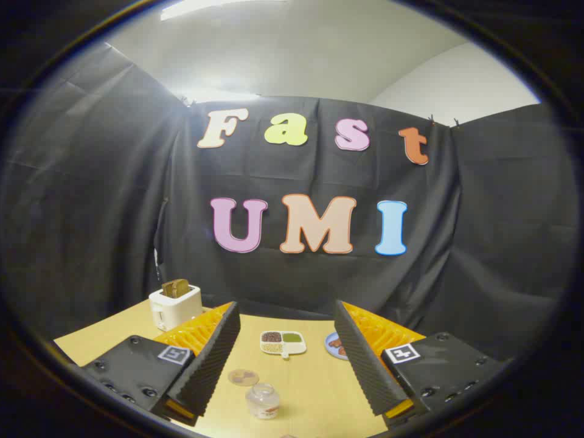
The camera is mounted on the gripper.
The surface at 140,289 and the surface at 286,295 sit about 31.1 inches from each other.
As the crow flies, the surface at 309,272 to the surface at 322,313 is 9.7 inches.
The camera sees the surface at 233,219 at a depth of 37.3 inches.
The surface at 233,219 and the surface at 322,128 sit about 28.8 inches from each other.
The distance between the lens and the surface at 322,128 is 38.9 inches.
